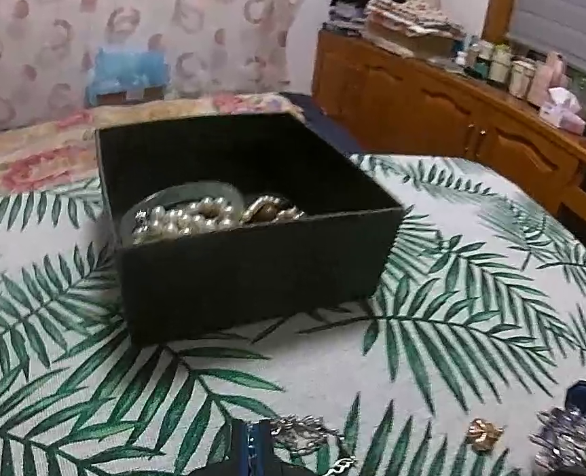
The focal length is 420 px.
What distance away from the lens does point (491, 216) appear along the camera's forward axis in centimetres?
33.7

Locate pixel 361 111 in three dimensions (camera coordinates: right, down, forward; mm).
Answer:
(328, -609, 1914)

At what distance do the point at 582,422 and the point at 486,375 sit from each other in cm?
6.3

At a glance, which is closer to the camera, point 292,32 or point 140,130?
point 140,130

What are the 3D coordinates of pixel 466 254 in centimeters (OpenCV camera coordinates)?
(12.2, 0.7, 27.7)

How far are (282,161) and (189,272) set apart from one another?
5.79 inches

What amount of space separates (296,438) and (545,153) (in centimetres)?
130.5

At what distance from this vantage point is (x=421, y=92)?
1.560 m

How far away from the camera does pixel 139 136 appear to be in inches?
9.32

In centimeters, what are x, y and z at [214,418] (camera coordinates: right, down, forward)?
(-3.0, 6.9, 14.8)

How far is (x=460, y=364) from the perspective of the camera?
193 millimetres

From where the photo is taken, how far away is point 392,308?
0.218 m

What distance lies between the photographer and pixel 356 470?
0.139 m

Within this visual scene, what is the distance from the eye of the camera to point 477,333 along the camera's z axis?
214 mm

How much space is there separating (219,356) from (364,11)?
208.2cm

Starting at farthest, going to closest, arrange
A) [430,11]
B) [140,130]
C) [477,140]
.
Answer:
[430,11], [477,140], [140,130]

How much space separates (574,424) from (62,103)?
2.110 metres

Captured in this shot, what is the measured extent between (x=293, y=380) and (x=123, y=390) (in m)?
0.072

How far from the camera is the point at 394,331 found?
0.204 meters

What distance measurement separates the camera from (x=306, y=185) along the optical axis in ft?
0.876

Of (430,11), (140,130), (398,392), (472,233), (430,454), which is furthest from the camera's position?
(430,11)

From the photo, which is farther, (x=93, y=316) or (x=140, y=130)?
(x=140, y=130)
